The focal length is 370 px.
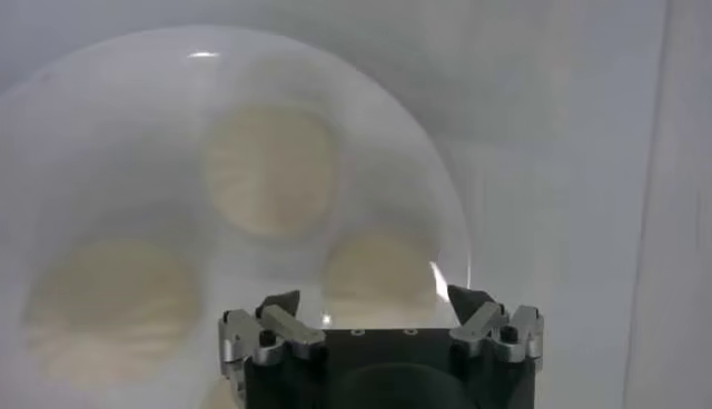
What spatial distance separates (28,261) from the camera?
0.193m

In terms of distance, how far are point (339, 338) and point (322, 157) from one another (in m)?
0.126

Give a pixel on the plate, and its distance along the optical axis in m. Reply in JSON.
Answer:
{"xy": [122, 101], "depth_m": 0.199}

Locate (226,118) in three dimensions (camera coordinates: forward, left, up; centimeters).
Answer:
(22.3, 8.1, 5.7)

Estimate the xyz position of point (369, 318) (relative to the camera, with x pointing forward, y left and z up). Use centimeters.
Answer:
(26.1, -0.8, -7.6)

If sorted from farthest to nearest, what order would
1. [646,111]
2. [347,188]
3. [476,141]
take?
[646,111], [476,141], [347,188]

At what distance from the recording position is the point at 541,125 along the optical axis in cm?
31.7

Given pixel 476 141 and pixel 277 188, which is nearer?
pixel 277 188

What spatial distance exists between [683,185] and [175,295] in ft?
1.538

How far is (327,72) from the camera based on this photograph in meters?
0.229

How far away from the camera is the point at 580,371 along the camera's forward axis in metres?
0.347

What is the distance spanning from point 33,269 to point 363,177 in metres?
0.195

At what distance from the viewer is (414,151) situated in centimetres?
25.2

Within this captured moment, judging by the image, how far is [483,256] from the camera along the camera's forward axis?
303mm

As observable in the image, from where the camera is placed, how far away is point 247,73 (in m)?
0.218

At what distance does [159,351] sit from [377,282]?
0.144m

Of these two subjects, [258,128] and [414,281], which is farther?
[414,281]

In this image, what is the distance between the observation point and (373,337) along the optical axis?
0.160m
